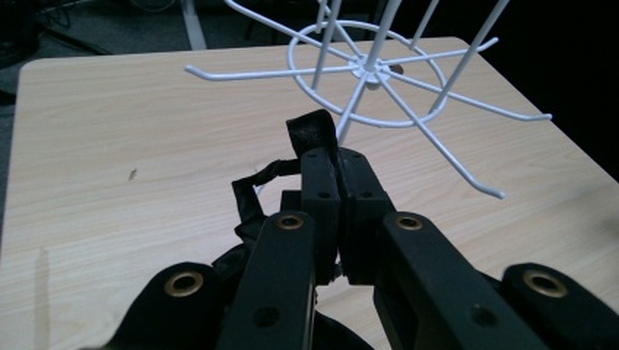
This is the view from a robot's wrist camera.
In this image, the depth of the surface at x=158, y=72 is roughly 45.0 cm.
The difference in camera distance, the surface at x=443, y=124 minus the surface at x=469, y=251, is 13.2 cm.
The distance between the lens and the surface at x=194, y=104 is 42.8 cm.
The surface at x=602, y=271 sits 39.9 cm from the camera.
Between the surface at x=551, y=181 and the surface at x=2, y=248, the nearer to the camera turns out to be the surface at x=2, y=248.
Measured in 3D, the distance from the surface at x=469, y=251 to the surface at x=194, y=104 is 39.7 cm.
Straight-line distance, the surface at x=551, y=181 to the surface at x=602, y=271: 14.0 cm.
